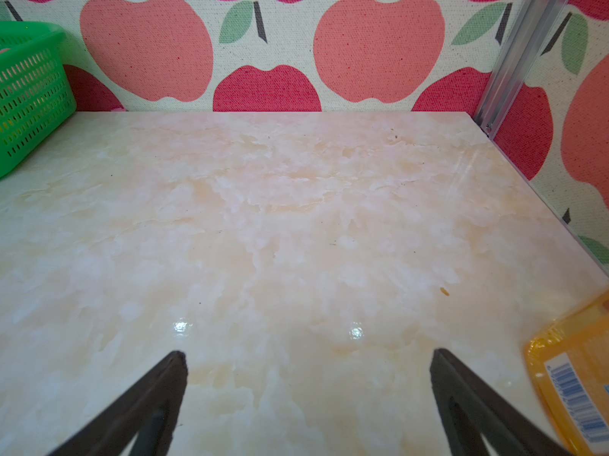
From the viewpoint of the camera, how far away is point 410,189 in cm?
29.2

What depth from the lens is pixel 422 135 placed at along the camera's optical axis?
1.252ft

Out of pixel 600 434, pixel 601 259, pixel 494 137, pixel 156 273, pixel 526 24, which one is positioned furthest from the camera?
pixel 494 137

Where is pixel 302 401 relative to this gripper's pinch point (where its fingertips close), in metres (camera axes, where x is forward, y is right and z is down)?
(0.060, -0.002, 0.049)

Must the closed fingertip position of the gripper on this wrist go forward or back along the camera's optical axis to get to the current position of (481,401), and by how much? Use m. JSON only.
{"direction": "back", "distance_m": 0.025}

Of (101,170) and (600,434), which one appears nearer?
(600,434)

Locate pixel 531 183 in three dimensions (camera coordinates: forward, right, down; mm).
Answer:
(351, 312, -57)

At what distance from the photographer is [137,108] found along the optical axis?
0.430m

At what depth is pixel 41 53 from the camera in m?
0.318

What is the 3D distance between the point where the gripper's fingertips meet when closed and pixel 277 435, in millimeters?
80

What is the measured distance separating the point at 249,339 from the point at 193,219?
13.1 cm

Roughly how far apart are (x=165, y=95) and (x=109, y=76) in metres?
0.085

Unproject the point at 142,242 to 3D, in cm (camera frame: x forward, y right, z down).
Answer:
(23.4, -14.9, 1.2)

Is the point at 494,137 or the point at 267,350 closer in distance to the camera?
the point at 267,350

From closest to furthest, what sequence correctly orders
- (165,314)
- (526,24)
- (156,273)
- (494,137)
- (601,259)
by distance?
(165,314) < (156,273) < (601,259) < (526,24) < (494,137)

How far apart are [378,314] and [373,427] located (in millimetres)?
67

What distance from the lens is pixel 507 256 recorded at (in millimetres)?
233

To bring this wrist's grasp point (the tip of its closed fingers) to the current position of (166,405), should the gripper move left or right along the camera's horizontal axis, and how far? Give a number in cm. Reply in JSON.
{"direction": "left", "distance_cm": 4.6}

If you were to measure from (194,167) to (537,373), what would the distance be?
352mm

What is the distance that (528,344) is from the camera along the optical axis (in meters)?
0.176

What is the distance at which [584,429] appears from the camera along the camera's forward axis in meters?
0.133

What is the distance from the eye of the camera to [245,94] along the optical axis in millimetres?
413

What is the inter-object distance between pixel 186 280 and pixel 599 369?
0.839 ft

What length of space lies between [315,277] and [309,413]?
0.288ft

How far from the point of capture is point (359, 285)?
8.25 inches

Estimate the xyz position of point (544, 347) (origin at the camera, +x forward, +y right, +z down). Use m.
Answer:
(0.158, 0.146, 0.068)

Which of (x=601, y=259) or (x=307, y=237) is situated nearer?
(x=307, y=237)
